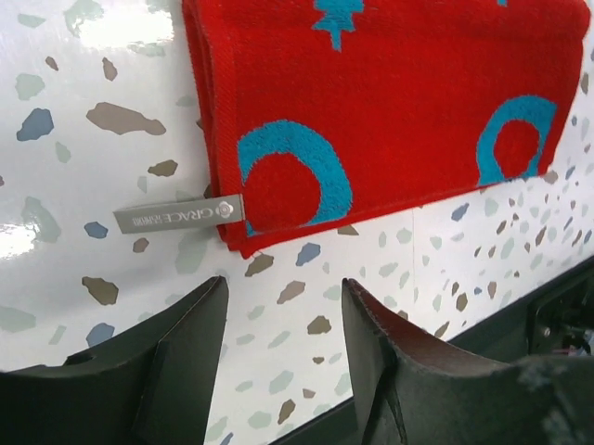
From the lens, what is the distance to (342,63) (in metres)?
0.177

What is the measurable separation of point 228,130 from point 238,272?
86mm

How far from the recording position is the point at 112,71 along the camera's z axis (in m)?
0.151

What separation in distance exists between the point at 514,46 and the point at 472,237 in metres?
0.144

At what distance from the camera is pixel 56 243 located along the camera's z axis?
0.160m

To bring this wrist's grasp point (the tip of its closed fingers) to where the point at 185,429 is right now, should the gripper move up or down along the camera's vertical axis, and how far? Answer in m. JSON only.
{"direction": "down", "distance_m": 0.029}

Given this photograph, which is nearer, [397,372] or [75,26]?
[397,372]

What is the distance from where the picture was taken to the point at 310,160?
0.606 feet

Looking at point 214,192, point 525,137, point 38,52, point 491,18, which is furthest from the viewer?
point 525,137

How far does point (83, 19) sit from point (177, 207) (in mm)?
82

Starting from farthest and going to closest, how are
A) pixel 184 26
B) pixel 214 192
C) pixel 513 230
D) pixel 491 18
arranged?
pixel 513 230 → pixel 491 18 → pixel 214 192 → pixel 184 26

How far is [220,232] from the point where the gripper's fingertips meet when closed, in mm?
58

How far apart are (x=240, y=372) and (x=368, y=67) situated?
19.5 centimetres

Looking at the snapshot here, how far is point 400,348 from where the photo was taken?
7.8cm

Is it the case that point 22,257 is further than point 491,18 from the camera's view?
No

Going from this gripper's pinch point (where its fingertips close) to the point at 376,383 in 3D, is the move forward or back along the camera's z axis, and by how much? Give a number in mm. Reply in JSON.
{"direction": "back", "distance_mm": 65}

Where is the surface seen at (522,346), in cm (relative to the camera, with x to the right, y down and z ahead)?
(24.0, 13.2, 39.2)

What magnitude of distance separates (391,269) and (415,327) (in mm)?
176

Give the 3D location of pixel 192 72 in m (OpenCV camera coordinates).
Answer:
(-0.051, -0.070, 0.165)

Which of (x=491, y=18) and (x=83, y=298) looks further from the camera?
(x=491, y=18)

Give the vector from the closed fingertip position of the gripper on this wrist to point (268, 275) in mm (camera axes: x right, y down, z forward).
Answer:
(-12, 6, 69)

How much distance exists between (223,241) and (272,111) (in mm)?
73

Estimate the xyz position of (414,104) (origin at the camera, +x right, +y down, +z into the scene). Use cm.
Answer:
(6.5, -7.1, 21.0)

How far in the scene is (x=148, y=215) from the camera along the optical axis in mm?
169

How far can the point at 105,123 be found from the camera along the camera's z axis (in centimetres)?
15.5

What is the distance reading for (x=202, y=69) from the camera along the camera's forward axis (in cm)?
16.2

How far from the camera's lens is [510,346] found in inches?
15.00
